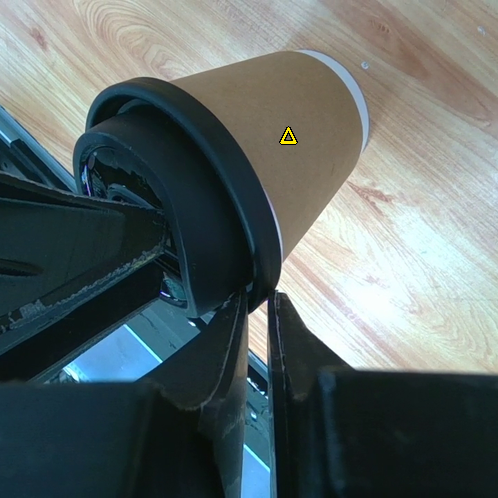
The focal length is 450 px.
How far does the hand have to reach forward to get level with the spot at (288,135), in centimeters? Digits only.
4.1
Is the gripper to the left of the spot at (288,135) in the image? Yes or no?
yes
